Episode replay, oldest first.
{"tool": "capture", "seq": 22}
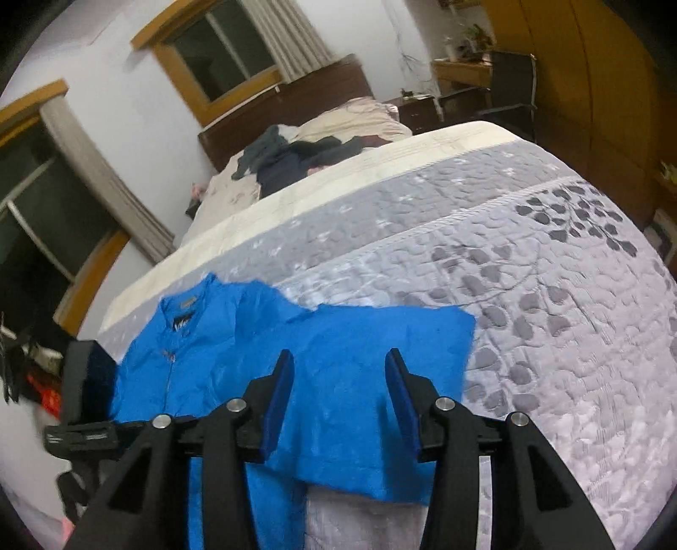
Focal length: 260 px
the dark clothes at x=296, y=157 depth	0.668 m
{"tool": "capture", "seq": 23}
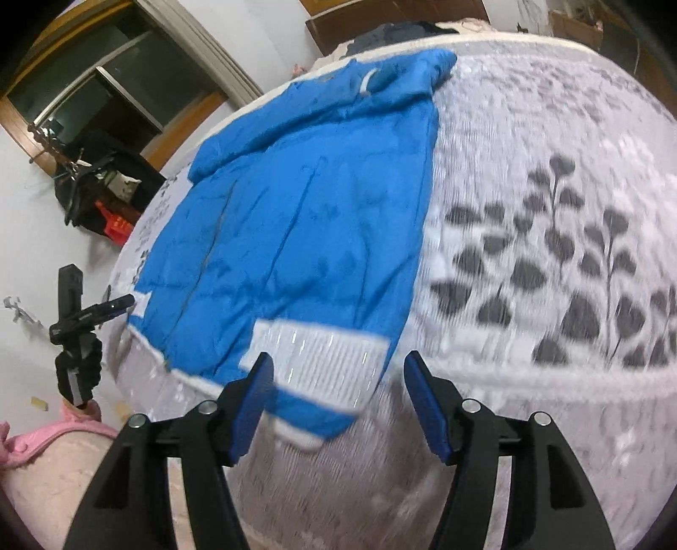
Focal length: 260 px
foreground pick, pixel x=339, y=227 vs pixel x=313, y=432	Pixel x=313, y=432
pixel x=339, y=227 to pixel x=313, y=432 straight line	0.127 m
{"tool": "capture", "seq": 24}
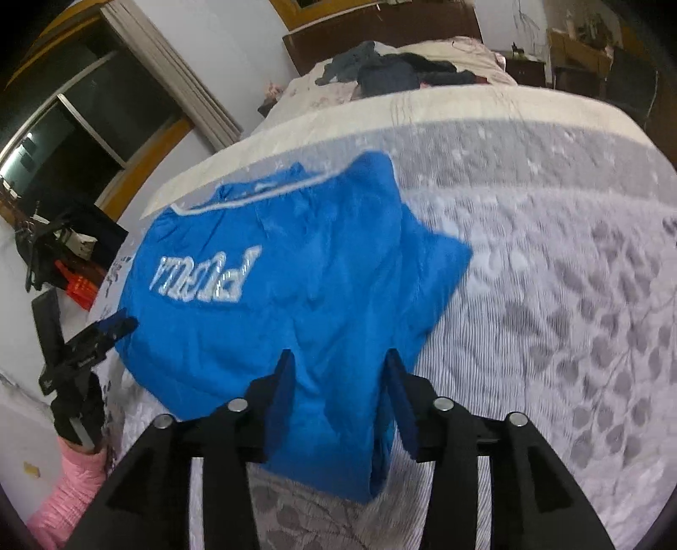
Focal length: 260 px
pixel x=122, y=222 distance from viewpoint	1.193 m
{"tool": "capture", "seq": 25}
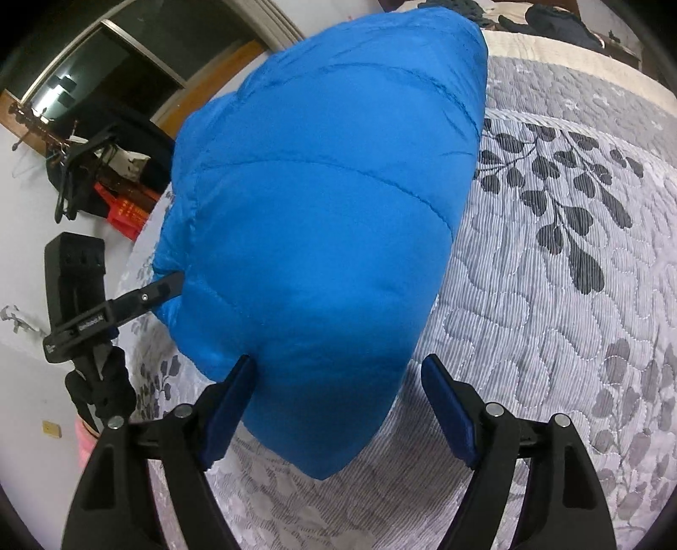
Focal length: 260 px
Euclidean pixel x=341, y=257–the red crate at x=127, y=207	1.190 m
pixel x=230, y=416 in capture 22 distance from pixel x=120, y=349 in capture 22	0.672 m
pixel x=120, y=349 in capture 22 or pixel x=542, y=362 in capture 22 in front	Pixel x=542, y=362 in capture 22
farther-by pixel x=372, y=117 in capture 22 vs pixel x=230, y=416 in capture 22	1.564 m
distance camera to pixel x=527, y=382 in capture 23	0.098 m
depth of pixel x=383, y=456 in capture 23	0.116 m
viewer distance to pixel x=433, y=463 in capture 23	0.102 m
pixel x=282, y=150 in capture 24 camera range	0.412 m
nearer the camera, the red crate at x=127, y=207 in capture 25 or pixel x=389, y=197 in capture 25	Pixel x=389, y=197 in capture 25
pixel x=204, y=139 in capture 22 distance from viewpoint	2.140 m
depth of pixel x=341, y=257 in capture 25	0.103 m
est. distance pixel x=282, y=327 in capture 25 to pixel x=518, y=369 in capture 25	0.118 m
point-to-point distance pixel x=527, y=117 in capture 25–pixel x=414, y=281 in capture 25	0.192 m
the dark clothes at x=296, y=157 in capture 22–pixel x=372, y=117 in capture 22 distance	1.377 m
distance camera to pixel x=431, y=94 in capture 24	0.339 m
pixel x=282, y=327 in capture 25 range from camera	0.108 m
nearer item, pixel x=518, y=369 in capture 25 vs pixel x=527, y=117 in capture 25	Pixel x=518, y=369 in capture 25
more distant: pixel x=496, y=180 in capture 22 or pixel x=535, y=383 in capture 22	Pixel x=496, y=180 in capture 22
